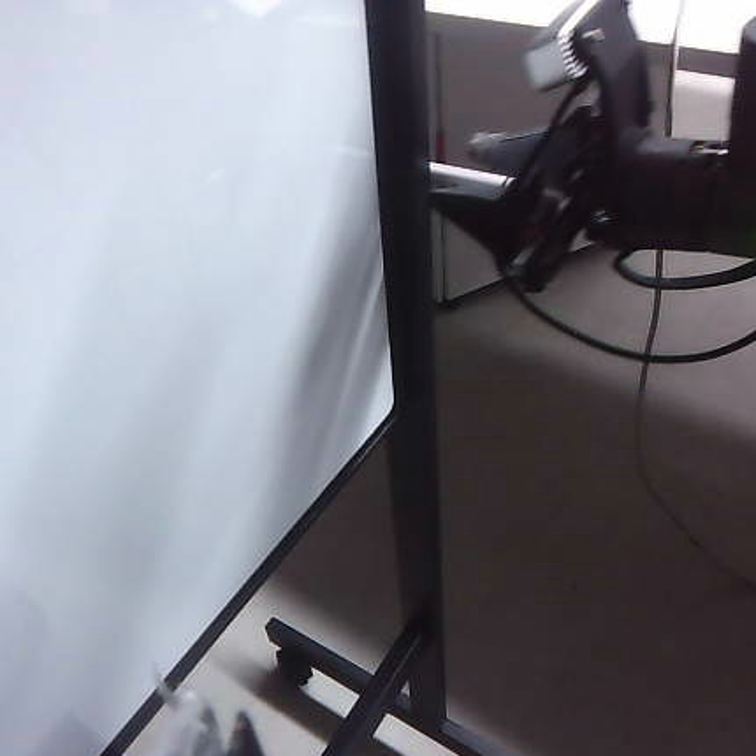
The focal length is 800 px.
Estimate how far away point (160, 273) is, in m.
0.361
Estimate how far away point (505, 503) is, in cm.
138.5
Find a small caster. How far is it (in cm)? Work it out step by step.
Location: (294, 667)
Edges: (277, 650), (307, 680)
Apparent size = √((307 − 277)² + (680 − 650)²) = 42 px
Real size ≈ 6.1 cm
Distance from the camera = focal length × real size / apparent size = 800 × 6.1 / 42 = 116.2 cm
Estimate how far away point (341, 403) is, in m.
0.547
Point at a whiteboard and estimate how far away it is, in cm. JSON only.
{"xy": [57, 320], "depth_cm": 32.1}
